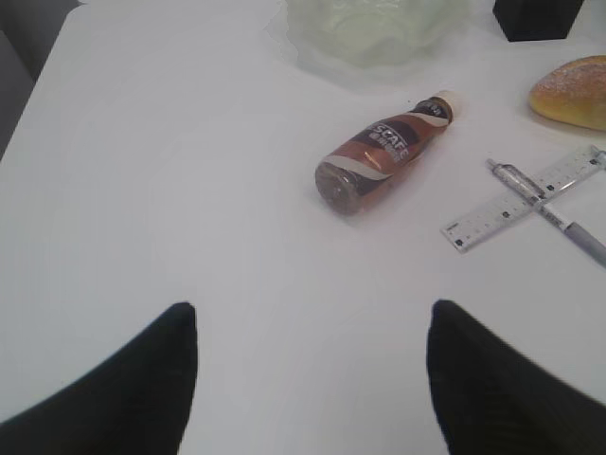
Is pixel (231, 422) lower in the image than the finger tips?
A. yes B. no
A

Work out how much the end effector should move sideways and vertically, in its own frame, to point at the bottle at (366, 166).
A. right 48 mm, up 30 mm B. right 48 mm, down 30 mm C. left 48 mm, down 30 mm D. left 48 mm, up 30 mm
B

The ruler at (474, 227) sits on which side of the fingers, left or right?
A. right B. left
A

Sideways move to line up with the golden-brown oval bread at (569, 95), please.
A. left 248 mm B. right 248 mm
B

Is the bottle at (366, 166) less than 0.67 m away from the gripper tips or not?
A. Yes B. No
A

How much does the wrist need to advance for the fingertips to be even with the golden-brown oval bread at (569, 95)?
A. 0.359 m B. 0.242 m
A

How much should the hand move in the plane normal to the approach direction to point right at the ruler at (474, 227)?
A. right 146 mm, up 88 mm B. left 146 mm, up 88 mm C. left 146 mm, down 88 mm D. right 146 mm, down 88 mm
D

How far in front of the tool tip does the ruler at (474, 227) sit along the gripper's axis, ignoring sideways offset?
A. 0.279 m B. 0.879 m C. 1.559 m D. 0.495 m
A

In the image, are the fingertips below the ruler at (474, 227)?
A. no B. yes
B

